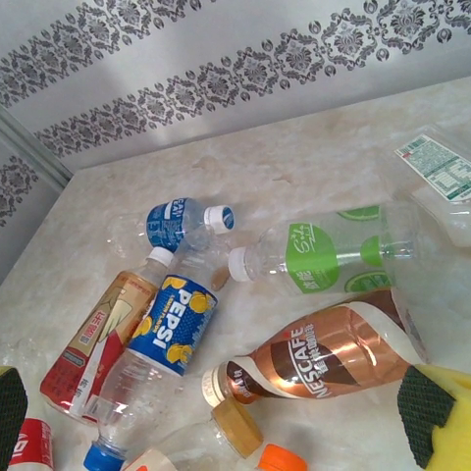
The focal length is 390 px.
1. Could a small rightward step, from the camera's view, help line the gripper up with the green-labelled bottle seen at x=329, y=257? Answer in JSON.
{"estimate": "yes"}
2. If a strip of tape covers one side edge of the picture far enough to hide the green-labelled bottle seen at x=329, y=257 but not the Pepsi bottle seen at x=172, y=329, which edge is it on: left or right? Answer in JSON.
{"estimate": "right"}
